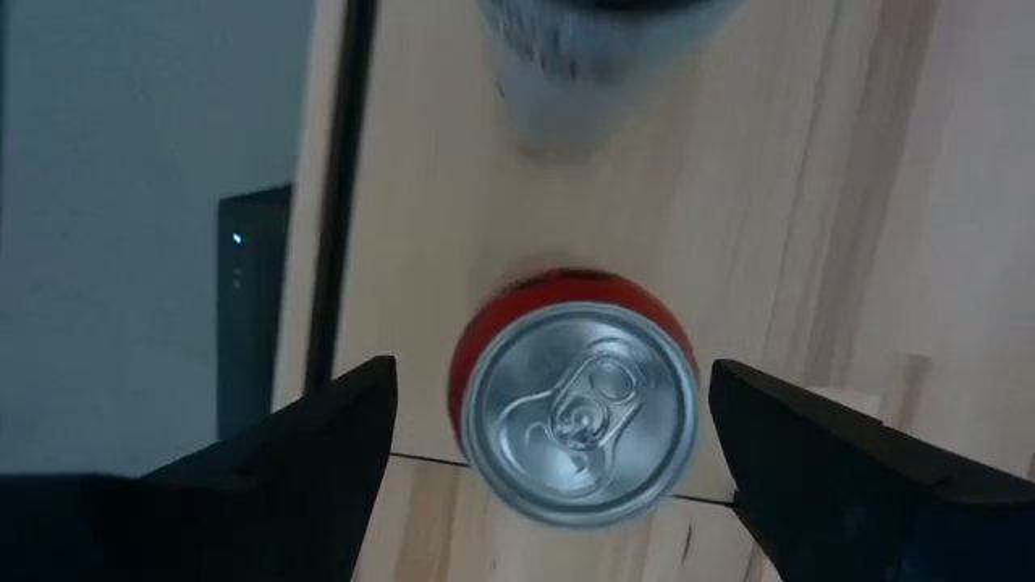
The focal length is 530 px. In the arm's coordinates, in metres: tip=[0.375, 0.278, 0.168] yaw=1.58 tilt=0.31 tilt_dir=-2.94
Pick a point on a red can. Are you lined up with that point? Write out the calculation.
Red can: pixel (584, 411)
Where the gripper would land: (569, 387)
Offset right in the image ≈ 0.004 m
Offset up in the image ≈ -0.005 m
Image right, in the arm's axes = (cos(yaw), sin(yaw)) = (cos(1.58), sin(1.58)) = (-0.009, 1.000)
Image up, in the arm's axes = (-sin(yaw), cos(yaw)) = (-1.000, -0.009)
Move = offset right · image right + offset up · image up = 0.004 · (-0.009, 1.000) + (-0.005) · (-1.000, -0.009) = (0.005, 0.004) m
Goal = tip + move = (0.375, 0.278) + (0.005, 0.004) = (0.380, 0.282) m
Distance to move = √(0.005² + 0.004²) = 0.006 m
Lined up (within 0.02 m)? 0.006 < 0.02, so yes
